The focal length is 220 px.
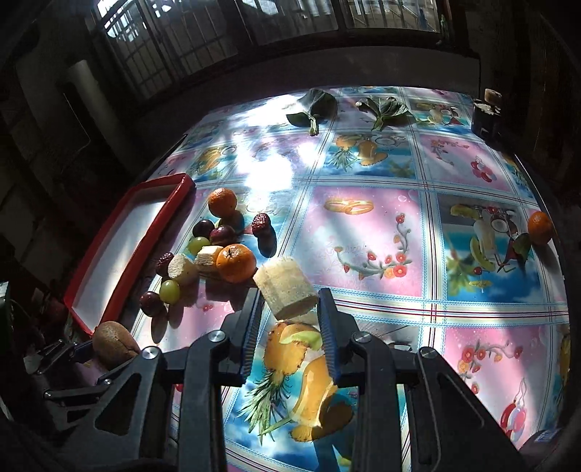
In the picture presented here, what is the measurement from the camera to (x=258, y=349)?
6.24 inches

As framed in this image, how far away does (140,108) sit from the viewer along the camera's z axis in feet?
4.78

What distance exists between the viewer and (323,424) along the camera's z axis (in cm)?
10.8

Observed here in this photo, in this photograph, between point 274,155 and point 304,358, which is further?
point 274,155

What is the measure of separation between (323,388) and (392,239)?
13.8 centimetres

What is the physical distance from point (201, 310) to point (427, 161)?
1.065 ft

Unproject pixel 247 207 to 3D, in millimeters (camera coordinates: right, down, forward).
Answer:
(-51, -41, 275)

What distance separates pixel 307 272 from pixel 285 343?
6.4 cm

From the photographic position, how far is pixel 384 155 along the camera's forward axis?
273mm

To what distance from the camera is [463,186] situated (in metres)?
0.20

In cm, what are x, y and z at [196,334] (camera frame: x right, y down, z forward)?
(-8.3, 8.7, 17.8)

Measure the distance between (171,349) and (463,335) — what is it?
0.813 ft

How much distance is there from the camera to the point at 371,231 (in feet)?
0.66

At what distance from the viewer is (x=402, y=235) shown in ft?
0.61

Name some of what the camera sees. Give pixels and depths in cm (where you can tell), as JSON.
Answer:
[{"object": "dark jar", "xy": [487, 116]}, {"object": "pale banana chunk", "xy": [287, 287], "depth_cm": 11.8}, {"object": "fruit-print cloth", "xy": [363, 236], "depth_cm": 20.0}]

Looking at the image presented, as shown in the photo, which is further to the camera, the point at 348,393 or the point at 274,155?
the point at 274,155

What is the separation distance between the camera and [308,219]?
233 millimetres

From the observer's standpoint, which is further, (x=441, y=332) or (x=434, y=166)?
(x=434, y=166)
